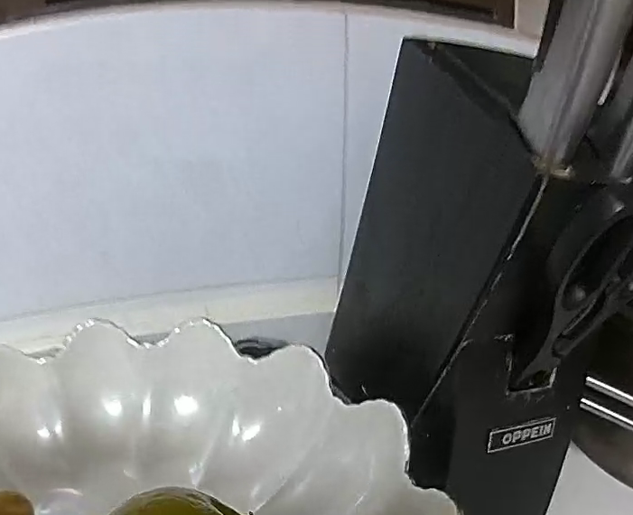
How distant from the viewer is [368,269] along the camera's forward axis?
30.1cm

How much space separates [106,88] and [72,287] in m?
0.133

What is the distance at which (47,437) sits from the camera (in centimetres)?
27.2

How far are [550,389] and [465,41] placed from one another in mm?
242

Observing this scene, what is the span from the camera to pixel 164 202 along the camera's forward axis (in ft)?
1.113

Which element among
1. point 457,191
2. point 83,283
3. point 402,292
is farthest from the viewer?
point 83,283

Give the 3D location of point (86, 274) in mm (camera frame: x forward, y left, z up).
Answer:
(338, 146, -7)

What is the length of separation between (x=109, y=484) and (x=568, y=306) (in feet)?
0.795

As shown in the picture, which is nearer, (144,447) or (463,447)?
(463,447)

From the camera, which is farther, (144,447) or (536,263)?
(144,447)

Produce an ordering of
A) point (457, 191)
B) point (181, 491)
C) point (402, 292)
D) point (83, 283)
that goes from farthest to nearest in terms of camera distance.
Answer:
point (83, 283) → point (402, 292) → point (457, 191) → point (181, 491)

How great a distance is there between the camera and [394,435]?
0.242 metres

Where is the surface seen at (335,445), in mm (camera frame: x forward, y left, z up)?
(259, -11, -90)

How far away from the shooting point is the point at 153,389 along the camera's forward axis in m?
0.295

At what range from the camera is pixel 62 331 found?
0.339 metres

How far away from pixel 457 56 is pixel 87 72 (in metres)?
0.198

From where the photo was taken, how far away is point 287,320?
381 millimetres

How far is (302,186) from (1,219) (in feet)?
0.626

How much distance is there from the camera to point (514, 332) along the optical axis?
225 mm

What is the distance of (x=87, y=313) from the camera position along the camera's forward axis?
347mm

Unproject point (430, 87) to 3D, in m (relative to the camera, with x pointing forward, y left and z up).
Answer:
(0.223, -0.049, 0.072)

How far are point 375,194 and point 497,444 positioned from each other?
135mm

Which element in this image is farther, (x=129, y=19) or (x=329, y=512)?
(x=129, y=19)
